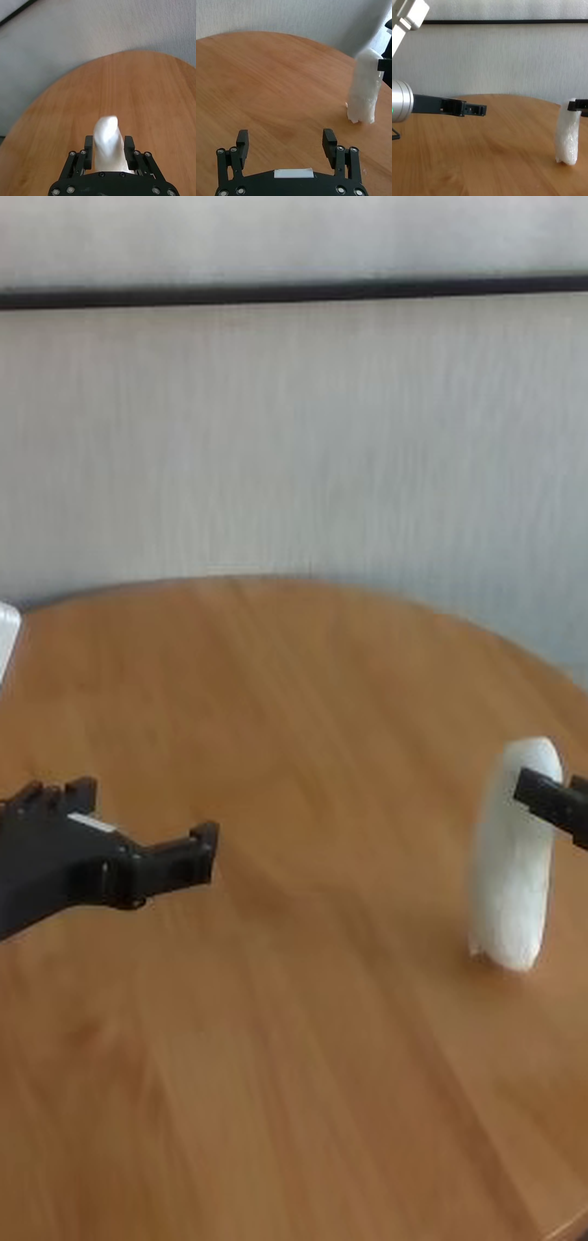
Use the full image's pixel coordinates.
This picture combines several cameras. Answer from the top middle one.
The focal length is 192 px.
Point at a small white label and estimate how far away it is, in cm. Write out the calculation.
Position in the image: (292, 173)
Edges: (274, 173), (313, 173)
Span in the image = 313 - 274 = 39 px
Physical span ≈ 2.3 cm
Distance = focal length * physical span / span in the image = 192 * 2.3 / 39 = 11.3 cm
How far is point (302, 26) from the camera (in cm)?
73.0
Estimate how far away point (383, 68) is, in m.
0.276
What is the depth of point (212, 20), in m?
0.488
